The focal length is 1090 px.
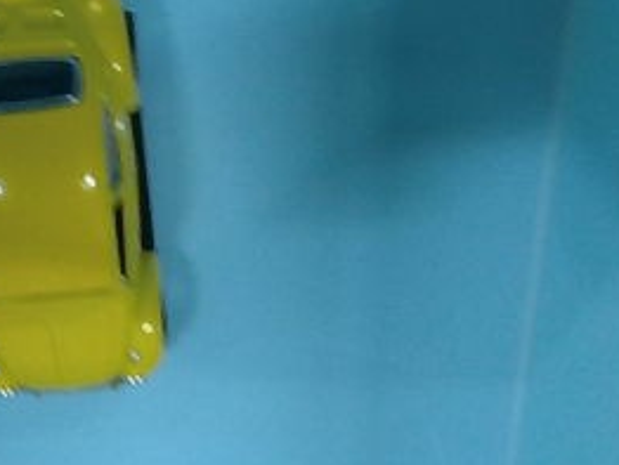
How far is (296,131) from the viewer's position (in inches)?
10.28

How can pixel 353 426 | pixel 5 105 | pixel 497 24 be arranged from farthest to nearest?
pixel 353 426
pixel 497 24
pixel 5 105

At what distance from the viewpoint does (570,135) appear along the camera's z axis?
0.263 metres

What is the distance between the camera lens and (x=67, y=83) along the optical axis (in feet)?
0.710

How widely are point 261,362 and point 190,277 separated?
0.032m

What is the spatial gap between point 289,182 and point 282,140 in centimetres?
1.2

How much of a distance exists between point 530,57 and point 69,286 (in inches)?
4.64

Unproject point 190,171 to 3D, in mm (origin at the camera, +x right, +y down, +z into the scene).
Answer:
(-29, -15, 263)

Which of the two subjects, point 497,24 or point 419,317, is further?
point 419,317

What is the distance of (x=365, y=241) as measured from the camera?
27.7 centimetres

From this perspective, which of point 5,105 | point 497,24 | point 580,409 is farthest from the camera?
point 580,409

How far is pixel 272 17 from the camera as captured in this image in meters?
0.247

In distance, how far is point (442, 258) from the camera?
0.924 feet

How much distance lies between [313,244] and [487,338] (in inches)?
2.12

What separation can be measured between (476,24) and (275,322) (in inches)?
3.57

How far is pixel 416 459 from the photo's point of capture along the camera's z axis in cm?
31.0

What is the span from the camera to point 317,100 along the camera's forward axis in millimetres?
258

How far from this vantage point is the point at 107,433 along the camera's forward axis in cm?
29.6

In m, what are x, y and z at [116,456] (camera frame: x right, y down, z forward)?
(-0.053, 0.062, 0.300)

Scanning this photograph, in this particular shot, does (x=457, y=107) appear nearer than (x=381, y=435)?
Yes

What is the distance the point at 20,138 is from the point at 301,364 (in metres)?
0.108

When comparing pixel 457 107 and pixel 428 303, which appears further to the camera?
pixel 428 303

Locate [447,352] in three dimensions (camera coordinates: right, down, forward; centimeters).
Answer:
(3.5, 3.1, 29.5)
